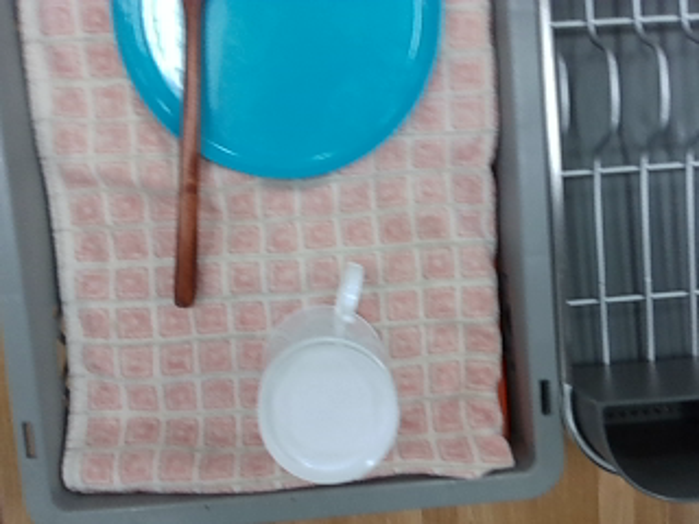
Q1. Where along the depth axis is the cup seen at 328,400, counting from the camera?
1: 22.9 in
2: 12.4 in
A1. 2

Q2. how wide would u say the cup seen at 328,400 is
1: 5.2 in
2: 11.2 in
3: 2.5 in
4: 23.9 in
A2. 3

